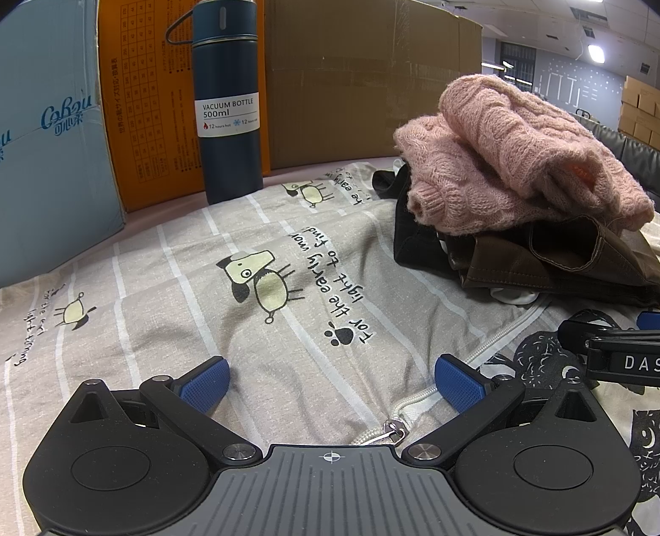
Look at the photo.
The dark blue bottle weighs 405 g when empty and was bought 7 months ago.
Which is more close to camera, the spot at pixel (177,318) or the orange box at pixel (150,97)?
spot at pixel (177,318)
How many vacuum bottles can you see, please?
Just one
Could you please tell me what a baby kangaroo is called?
A joey
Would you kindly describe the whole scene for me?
A light fabric printed with cartoons and writing is spread out in front of the gripper, with a dark bottle and some large boxes behind it. Folded clothing is piled on the right. The background looks like a large indoor room with ceiling lights and more stacked boxes.
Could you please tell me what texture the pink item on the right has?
A chunky, cable-like knit
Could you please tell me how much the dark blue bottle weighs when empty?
The dark blue bottle weighs 405 g when empty.
